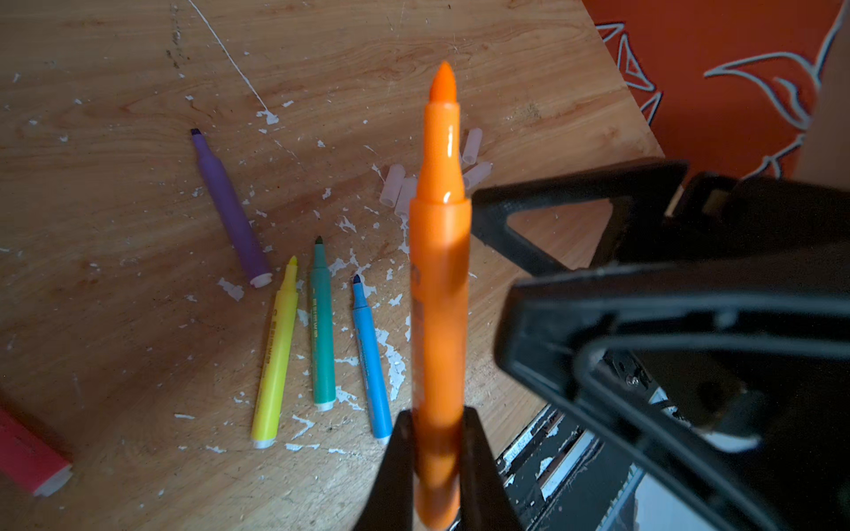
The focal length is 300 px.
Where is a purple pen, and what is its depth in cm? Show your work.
Location: (214, 174)
Opposite edges: (194, 129), (264, 285)
Span in the image = sqrt((264 - 194)**2 + (285 - 129)**2) = 171 px
True span ~ 12.2 cm
Distance from the camera = focal length * true span / span in the image = 300 * 12.2 / 171 = 21.4 cm
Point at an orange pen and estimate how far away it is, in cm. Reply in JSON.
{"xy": [441, 207], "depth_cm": 6.4}
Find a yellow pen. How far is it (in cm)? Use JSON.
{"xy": [267, 413], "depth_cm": 20.0}
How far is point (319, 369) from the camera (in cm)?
21.9
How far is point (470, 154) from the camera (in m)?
0.33
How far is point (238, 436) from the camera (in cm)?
20.1
